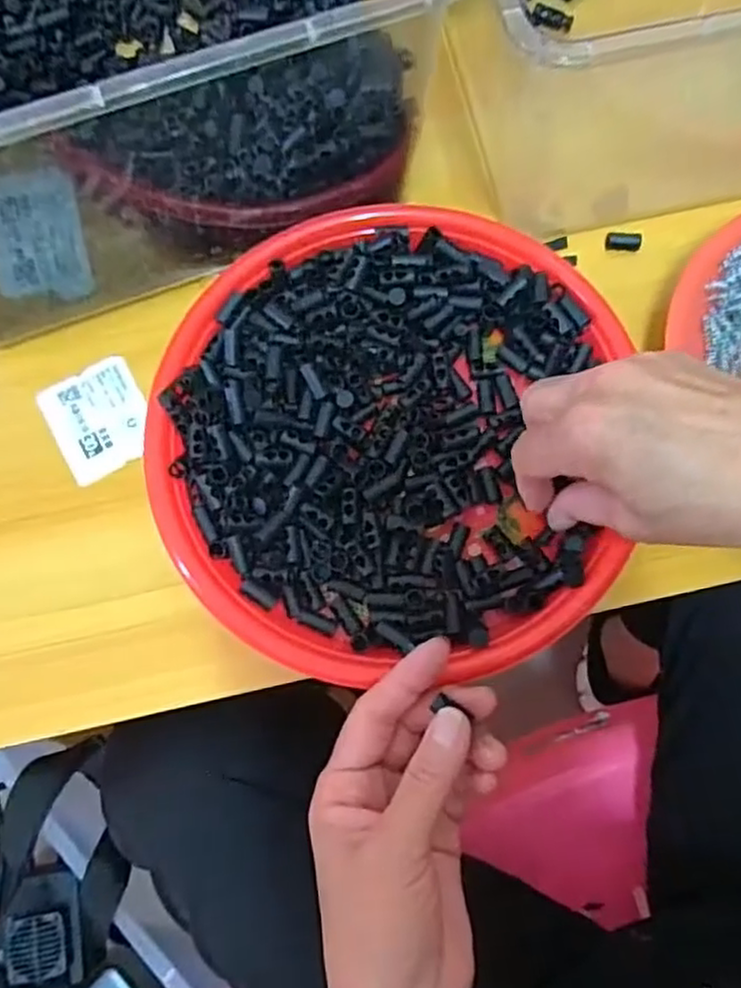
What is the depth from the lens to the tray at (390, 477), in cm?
34.9
